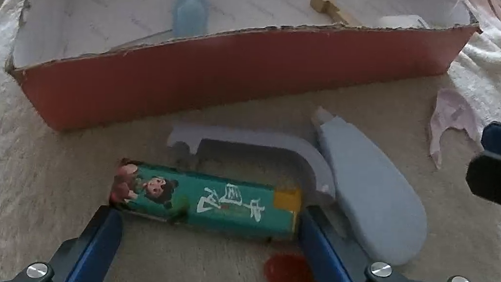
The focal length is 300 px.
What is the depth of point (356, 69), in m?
0.146
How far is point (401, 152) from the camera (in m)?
0.142
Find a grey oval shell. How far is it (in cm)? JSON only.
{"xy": [372, 193], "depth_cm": 11.8}
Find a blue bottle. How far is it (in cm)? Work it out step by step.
Pixel: (190, 10)
Edge pixels: (172, 9), (209, 11)
Size in pixels = sqrt((209 - 172)^2 + (11 - 9)^2) = 37 px
True size ≈ 1.9 cm
Depth = focal length * true size / size in pixels = 300 * 1.9 / 37 = 15.4 cm
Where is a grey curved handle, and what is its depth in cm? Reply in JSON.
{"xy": [260, 137], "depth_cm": 12.5}
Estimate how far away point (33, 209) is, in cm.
12.0
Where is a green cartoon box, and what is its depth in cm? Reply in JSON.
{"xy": [206, 201], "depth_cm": 11.4}
